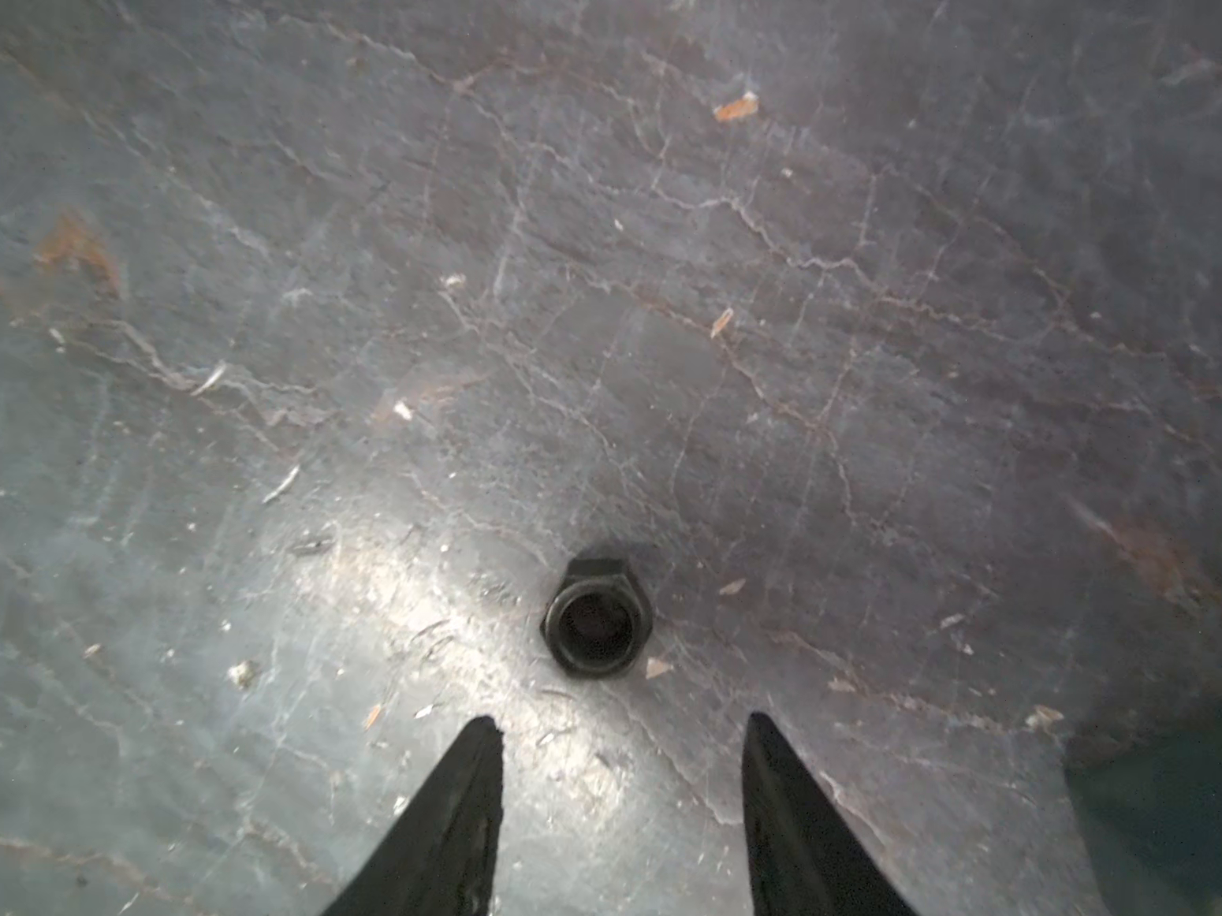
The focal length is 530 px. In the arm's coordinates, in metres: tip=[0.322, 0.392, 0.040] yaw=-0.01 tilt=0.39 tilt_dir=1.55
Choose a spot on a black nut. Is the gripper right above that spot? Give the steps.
Black nut: at (595, 628)
Spot straight below the gripper: (624, 688)
Offset right in the image ≈ -0.006 m
Offset up in the image ≈ 0.015 m
Image right, in the arm's axes = (cos(yaw), sin(yaw)) = (cos(-0.01), sin(-0.01)) = (1.000, -0.010)
Image up, in the arm's axes = (-sin(yaw), cos(yaw)) = (0.010, 1.000)
Move = offset right * image right + offset up * image up = -0.006 * (1.000, -0.010) + 0.015 * (0.010, 1.000) = (-0.006, 0.015) m
Goal = tip + move = (0.322, 0.392) + (-0.006, 0.015) = (0.316, 0.407) m
Distance to move = sqrt((-0.006)^2 + 0.015^2) = 0.016 m
Lined up (within 0.02 m)? 0.016 < 0.02, so yes
